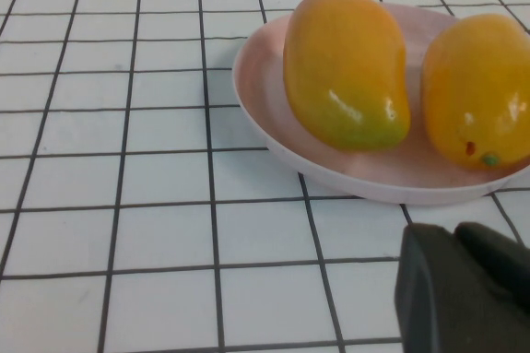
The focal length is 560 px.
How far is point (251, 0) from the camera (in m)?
0.45
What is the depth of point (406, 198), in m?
0.27
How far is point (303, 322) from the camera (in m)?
0.24
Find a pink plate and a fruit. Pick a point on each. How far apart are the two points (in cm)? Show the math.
Pink plate: at (410, 172), depth ≈ 30.1 cm
Fruit: at (344, 43), depth ≈ 29.1 cm
Gap in the image plane ≈ 7.7 cm
Depth gap = 30.1 - 29.1 = 1.0 cm
Distance = sqrt(gap in the image plane^2 + depth gap^2) = sqrt(7.7^2 + 1.0^2) = 7.8 cm
